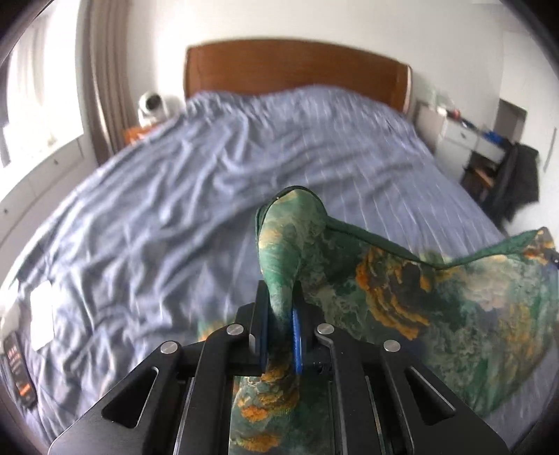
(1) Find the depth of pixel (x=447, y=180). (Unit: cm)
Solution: 74.5 centimeters
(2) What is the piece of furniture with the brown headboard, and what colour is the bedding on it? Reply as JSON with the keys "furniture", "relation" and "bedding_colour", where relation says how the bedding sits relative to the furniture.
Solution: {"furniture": "bed", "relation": "on", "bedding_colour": "grey"}
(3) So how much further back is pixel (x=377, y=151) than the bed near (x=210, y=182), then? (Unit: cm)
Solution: 34.5 centimeters
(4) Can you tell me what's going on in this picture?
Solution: A black two-fingered gripper is lifting a green, black and orange-brown patterned cloth over a bed with grey bedding and a brown headboard in a bright room.
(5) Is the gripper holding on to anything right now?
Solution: Yes, it is holding a piece of dark green patterned fabric.
